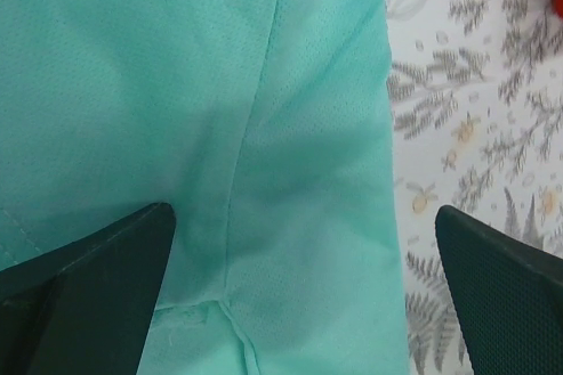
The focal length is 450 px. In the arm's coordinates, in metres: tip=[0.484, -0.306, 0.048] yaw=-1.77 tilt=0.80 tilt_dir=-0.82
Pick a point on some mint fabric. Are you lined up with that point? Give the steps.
Mint fabric: pixel (173, 42)
Going straight down, the gripper lands at: (267, 193)
Offset right in the picture ≈ -0.031 m
Offset up in the picture ≈ 0.056 m
Picture right, in the arm's axes = (cos(yaw), sin(yaw)) = (cos(-1.77), sin(-1.77)) = (-0.198, -0.980)
Picture up, in the arm's axes = (-sin(yaw), cos(yaw)) = (0.980, -0.198)
Move = offset right × picture right + offset up × picture up = -0.031 × (-0.198, -0.980) + 0.056 × (0.980, -0.198) = (0.061, 0.019) m
Goal = tip + move = (0.484, -0.306) + (0.061, 0.019) = (0.545, -0.287) m
Distance to move = √(0.061² + 0.019²) = 0.064 m
Lined up (within 0.02 m)? 0.064 ≥ 0.02, so no
